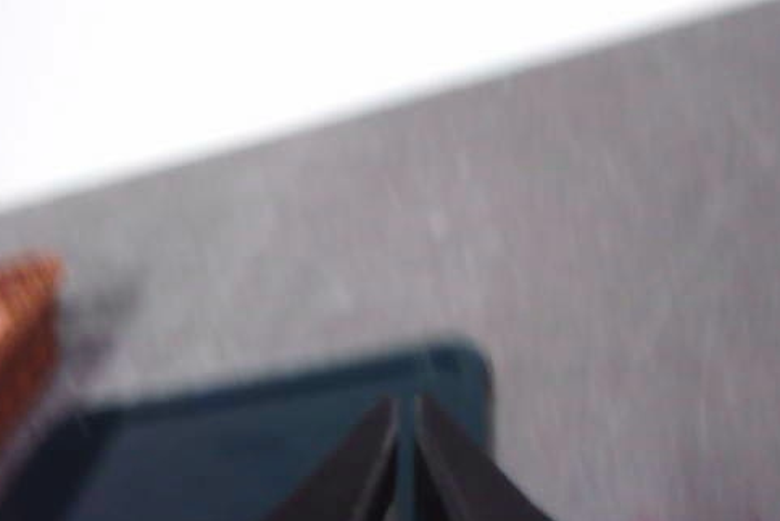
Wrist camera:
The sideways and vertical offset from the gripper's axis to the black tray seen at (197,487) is 10 centimeters left and 17 centimeters down.
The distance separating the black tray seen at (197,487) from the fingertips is 26 centimeters.
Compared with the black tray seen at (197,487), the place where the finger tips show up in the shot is higher.
